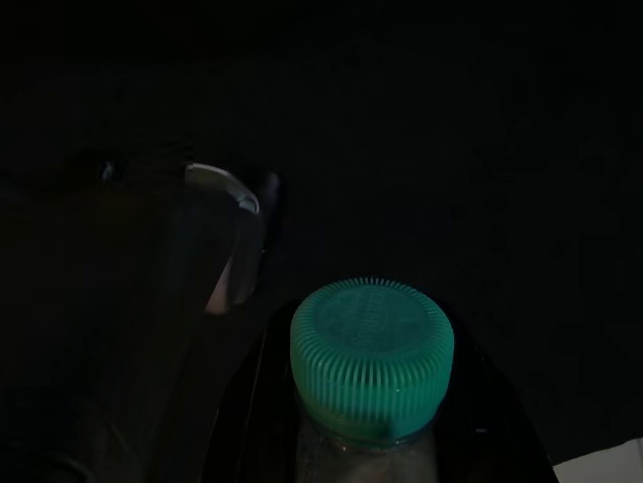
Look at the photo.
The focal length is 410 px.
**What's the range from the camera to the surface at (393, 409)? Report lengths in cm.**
6.1 centimetres

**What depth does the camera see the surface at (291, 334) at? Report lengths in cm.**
6.9 centimetres

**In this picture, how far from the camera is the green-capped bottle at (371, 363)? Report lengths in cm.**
6.2 centimetres

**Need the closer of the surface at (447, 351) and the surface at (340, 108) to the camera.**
the surface at (447, 351)

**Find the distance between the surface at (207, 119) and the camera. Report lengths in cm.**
54.1 centimetres

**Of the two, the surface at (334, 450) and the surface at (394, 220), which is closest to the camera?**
the surface at (334, 450)

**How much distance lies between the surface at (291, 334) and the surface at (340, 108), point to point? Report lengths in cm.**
51.4 centimetres

